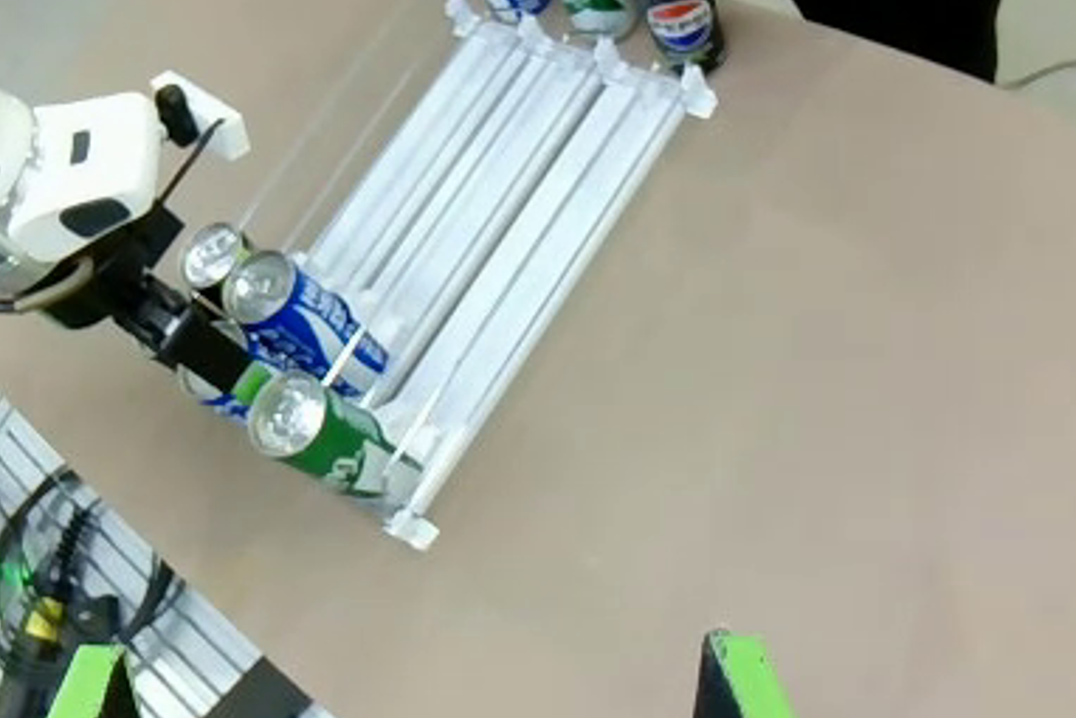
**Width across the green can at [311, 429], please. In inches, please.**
2.0

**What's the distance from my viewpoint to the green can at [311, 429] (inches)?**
22.4

